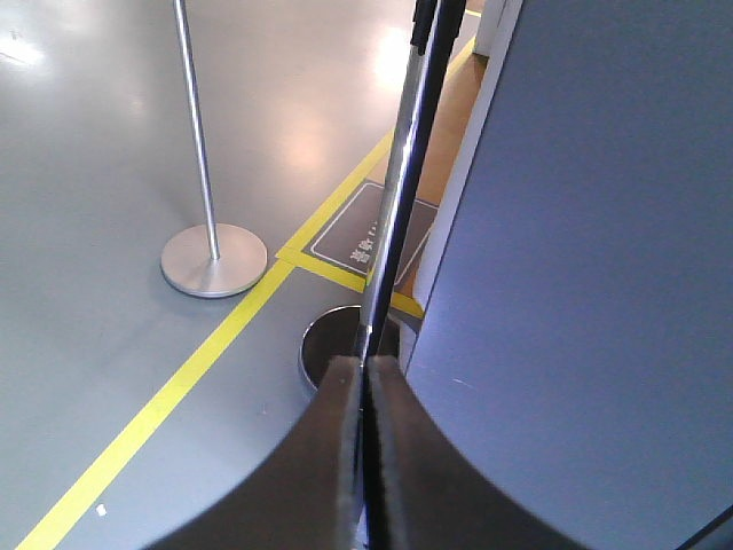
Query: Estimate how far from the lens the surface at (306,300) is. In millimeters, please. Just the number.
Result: 1511
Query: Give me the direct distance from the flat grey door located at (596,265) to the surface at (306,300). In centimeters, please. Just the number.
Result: 106.3
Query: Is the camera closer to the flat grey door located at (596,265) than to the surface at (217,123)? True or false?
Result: True
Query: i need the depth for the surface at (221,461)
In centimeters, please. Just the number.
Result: 115.6
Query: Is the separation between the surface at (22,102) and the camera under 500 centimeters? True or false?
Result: True
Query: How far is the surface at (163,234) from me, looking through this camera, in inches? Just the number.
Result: 64.8
